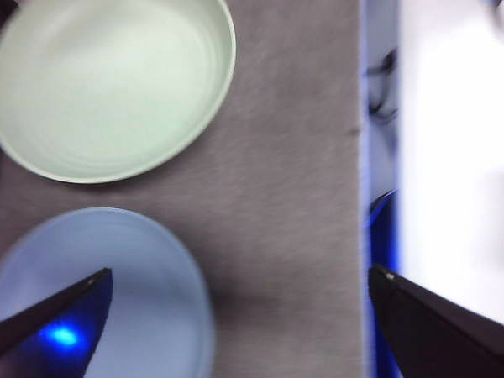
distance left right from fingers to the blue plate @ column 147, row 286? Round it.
For the blue plate @ column 147, row 286: 8 centimeters to the left.

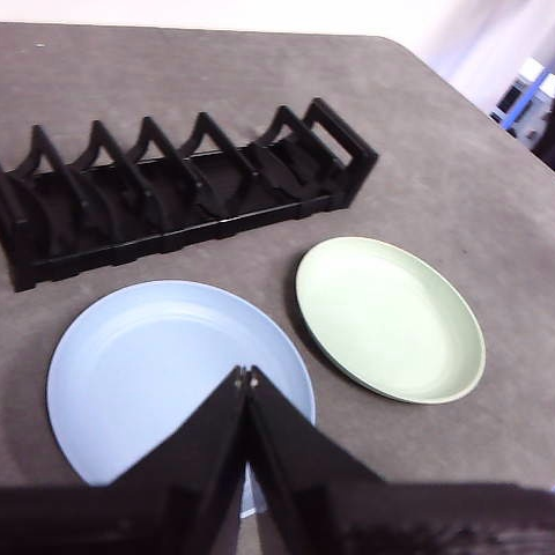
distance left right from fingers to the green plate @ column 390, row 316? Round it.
For the green plate @ column 390, row 316: 15 centimeters to the right.

